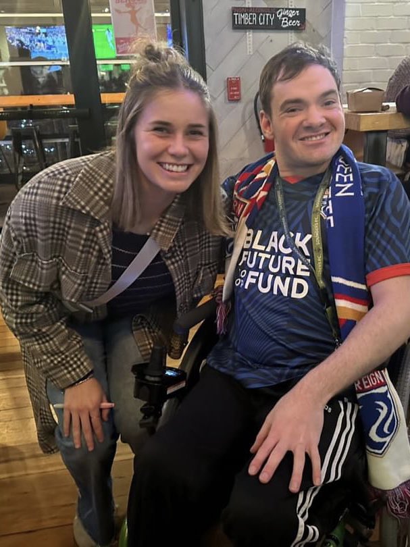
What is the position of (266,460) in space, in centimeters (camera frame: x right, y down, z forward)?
(11, 32, 89)

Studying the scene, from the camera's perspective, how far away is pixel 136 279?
3.97 feet

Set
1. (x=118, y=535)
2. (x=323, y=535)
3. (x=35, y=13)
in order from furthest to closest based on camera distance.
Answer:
(x=35, y=13) → (x=118, y=535) → (x=323, y=535)

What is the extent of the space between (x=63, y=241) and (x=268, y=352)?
0.51m

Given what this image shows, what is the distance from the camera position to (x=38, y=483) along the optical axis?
5.09 feet

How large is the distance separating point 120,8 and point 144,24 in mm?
190

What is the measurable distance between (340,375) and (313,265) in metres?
0.23

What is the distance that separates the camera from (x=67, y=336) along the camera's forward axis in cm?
120

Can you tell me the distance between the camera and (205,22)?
11.2ft

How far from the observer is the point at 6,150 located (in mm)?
4461

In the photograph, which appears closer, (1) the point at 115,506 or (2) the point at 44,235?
(2) the point at 44,235

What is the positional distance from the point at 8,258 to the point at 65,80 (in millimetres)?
3073

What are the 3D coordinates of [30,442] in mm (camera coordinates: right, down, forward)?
(-594, 574, 1741)

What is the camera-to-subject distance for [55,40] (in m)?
3.75

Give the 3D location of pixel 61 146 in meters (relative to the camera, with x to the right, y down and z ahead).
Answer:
(-1.17, -1.04, 4.18)

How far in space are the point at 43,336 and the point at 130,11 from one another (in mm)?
3067

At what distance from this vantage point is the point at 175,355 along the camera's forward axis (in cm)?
129

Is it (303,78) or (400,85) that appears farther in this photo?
(400,85)

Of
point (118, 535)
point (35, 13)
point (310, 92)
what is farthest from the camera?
point (35, 13)

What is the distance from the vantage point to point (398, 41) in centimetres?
372

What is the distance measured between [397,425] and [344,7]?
344 cm

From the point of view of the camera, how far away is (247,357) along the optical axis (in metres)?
1.10

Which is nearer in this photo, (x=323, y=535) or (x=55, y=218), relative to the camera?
(x=323, y=535)
